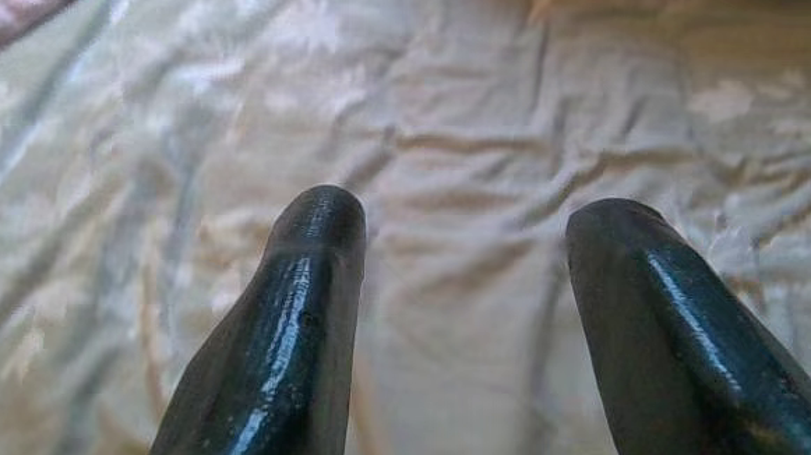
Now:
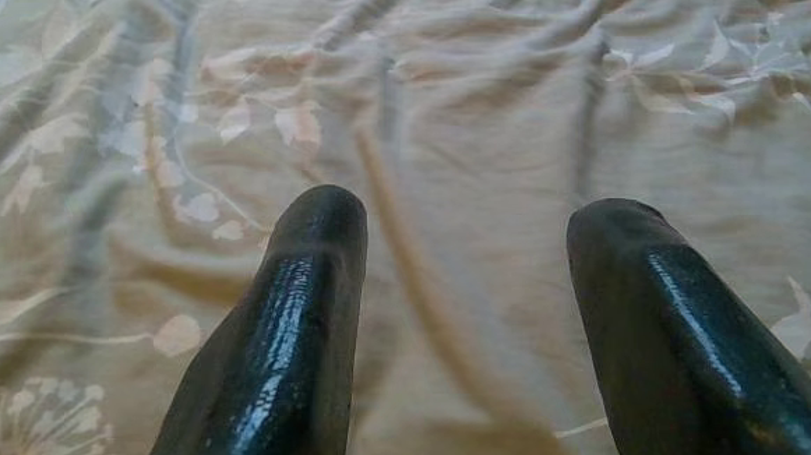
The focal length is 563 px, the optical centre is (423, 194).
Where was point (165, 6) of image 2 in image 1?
[173, 159]
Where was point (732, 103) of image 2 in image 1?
hidden
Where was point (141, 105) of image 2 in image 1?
[141, 267]
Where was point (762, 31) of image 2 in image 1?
[720, 218]
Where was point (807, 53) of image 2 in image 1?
[757, 247]
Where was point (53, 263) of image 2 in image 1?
[44, 436]
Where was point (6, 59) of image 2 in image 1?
[23, 209]
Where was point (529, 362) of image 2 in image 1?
out of view
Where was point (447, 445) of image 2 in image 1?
out of view
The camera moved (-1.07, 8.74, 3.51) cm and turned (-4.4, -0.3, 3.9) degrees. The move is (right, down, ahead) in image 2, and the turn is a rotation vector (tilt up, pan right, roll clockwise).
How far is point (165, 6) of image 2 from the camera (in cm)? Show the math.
Same point in image 1: (173, 159)
Lens distortion: small
With the camera's turn undone = (173, 159) rotated by (4.4, 0.3, -3.9) degrees = (172, 133)
Disparity in y = 133 - 6 = 127 px
Pixels from centre = 133 - 194 = -61 px
Depth = (focal length * move down - pixels from centre * move ahead) / disparity = (563 * 8.74 - (-61) * 3.51) / 127 = (4920.62 - (-214.11)) / 127 = 5134.73 / 127 = 40.4 cm
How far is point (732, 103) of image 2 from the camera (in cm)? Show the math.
Same point in image 1: hidden, so can't triangulate
Depth by eye ~ 35.4 cm
